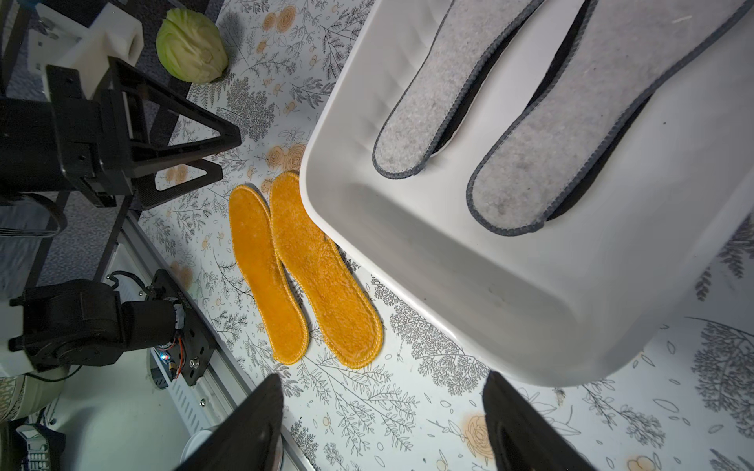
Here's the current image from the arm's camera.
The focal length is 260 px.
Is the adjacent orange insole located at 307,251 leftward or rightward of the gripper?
Left
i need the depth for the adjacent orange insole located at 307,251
About 11.7 inches
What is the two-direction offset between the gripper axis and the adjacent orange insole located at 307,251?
Left 3.3 inches, then down 2.3 inches
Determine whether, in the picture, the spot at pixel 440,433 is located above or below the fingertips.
Below
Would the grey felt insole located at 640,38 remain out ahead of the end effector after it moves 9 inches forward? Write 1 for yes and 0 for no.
0
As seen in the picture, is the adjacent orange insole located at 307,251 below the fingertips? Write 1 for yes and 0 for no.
0
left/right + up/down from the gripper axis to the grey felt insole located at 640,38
Right 6.7 inches, then up 4.7 inches
